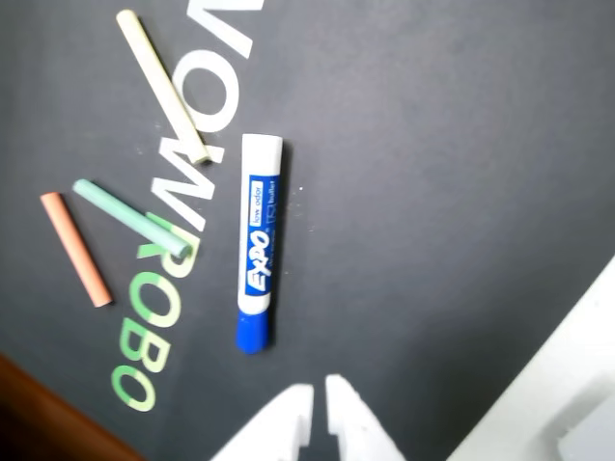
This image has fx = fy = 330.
The point at [300, 22] or the point at [585, 39], farther from camera?
Between the point at [300, 22] and the point at [585, 39], the object deeper in the scene is the point at [300, 22].
Depth to the point at [205, 232], please. Report lengths in inches.
The distance between the lens and the point at [205, 232] is 7.6 inches.
How far from the camera would you say the point at [573, 292] is in inches?
The distance between the camera and the point at [573, 292] comes out to 5.7 inches.
How far off is the point at [322, 237] from whoever took this picture in inches?
The distance between the camera and the point at [322, 237] comes out to 6.8 inches.
